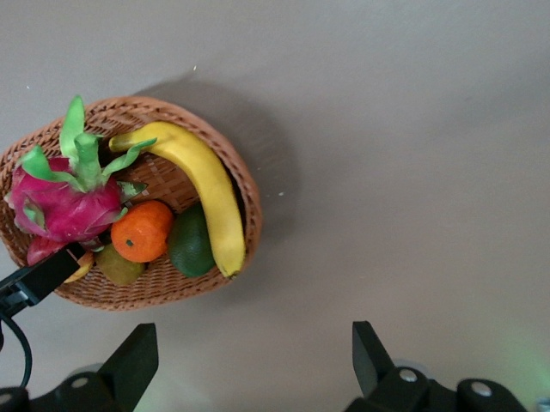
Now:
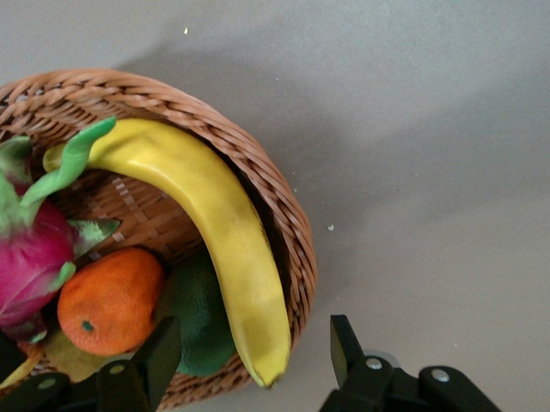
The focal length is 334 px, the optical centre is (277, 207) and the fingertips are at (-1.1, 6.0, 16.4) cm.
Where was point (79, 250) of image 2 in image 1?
[122, 200]
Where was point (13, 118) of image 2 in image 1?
[96, 120]
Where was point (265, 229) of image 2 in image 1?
[233, 190]
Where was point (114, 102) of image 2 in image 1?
[152, 115]
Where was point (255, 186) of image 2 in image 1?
[227, 166]
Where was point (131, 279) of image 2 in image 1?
[154, 217]
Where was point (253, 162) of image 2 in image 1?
[226, 153]
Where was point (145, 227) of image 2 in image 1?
[163, 186]
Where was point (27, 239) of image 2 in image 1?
[101, 192]
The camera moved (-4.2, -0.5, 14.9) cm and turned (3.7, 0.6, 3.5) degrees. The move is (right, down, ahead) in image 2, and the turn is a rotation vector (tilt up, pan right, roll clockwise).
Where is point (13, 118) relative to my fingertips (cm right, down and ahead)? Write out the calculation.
Same point in image 1: (96, 120)
Lens distortion: small
Without the rotation = (96, 120) rotated by (-3.7, -0.6, -3.5) degrees = (90, 153)
Disparity in x = 90 - 13 = 77 px
Pixels from centre = 90 - 277 = -187 px
Depth = (focal length × move right - pixels from centre × move ahead) / disparity = (334 × (-4.2) - (-187) × 14.9) / 77 = (-1402.8 - (-2786.3)) / 77 = 1383.5 / 77 = 18.0 cm
Right of the camera ≈ -14.4 cm
Down from the camera ≈ -4.9 cm
Offset = (right, down, depth) - fingertips = (-14.4, -4.9, 18.0) - (-1.1, 6.0, 16.4) = (-13.3, -10.9, 1.6) cm
Between the fingers? no
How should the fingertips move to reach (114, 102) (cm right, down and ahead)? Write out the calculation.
Same point in image 1: (152, 115)
Lens distortion: small
Without the rotation = (152, 115) rotated by (-3.7, -0.6, -3.5) degrees = (145, 145)
Disparity in y = 145 - 102 = 43 px
Pixels from centre = 145 - 207 = -62 px
Depth = (focal length × move down - pixels from centre × move ahead) / disparity = (334 × (-0.5) - (-62) × 14.9) / 43 = (-167 - (-923.8)) / 43 = 756.8 / 43 = 17.6 cm
Right of the camera = (x - centre x) × depth / focal length = (114 - 277) × 17.6 / 334 = -8.6 cm
Down from the camera = (y - centre y) × depth / focal length = (102 - 207) × 17.6 / 334 = -5.5 cm
Offset = (right, down, depth) - fingertips = (-8.6, -5.5, 17.6) - (-1.1, 6.0, 16.4) = (-7.5, -11.5, 1.2) cm
Between the fingers? no
